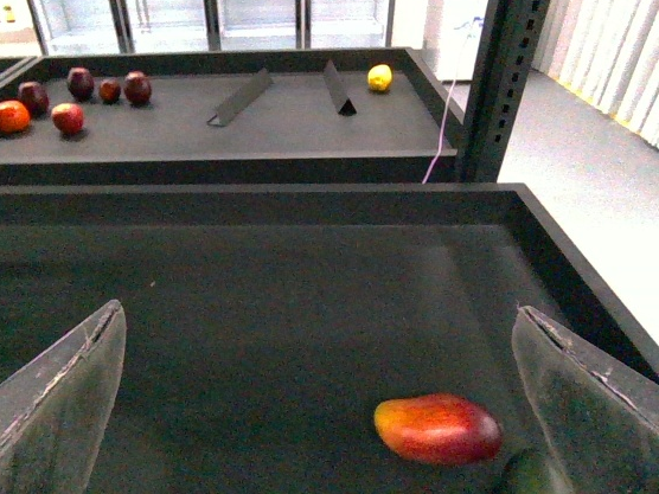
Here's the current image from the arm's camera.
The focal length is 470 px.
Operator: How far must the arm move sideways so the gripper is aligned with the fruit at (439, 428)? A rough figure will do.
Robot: right: 148 millimeters
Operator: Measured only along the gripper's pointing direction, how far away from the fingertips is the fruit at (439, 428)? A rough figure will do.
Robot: 219 millimeters
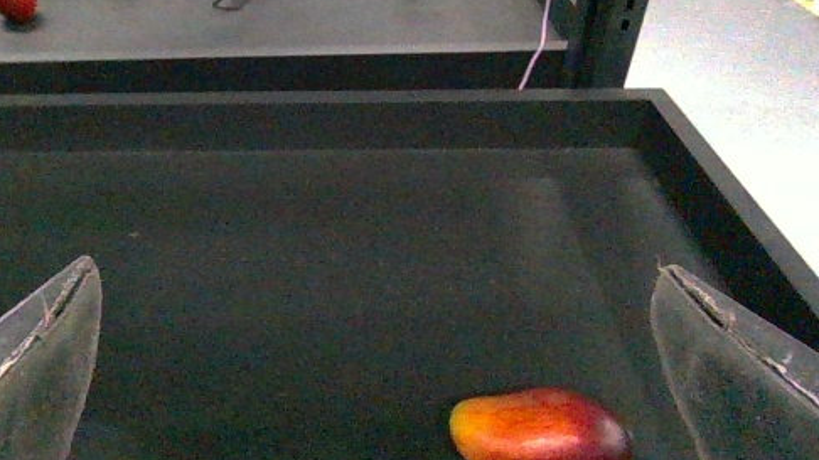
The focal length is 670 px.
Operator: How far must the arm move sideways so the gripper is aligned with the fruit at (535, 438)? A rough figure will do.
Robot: right: 140 millimeters
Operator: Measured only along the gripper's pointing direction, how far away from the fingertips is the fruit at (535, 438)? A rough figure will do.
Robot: 219 millimeters
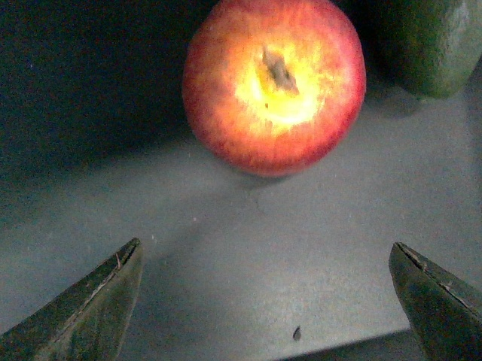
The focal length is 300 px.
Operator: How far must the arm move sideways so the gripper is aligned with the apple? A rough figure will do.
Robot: right: 3 millimeters
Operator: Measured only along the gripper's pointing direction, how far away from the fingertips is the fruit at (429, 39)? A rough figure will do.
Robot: 66 millimeters
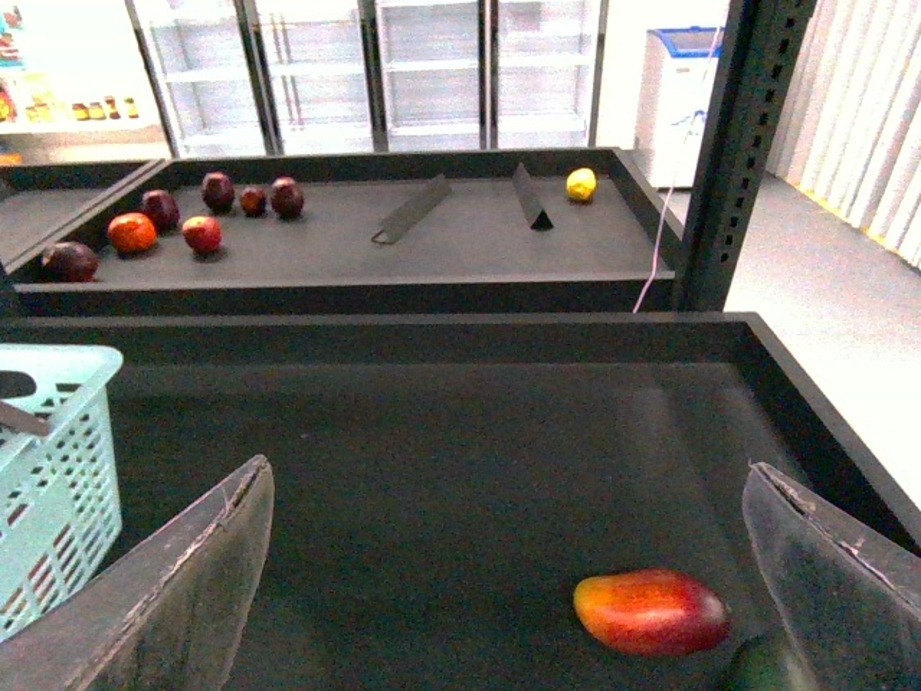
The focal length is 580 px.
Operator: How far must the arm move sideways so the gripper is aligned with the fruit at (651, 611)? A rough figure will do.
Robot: right: 145 millimeters
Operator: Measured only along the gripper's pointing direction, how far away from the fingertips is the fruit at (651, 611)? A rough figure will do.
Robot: 218 millimeters
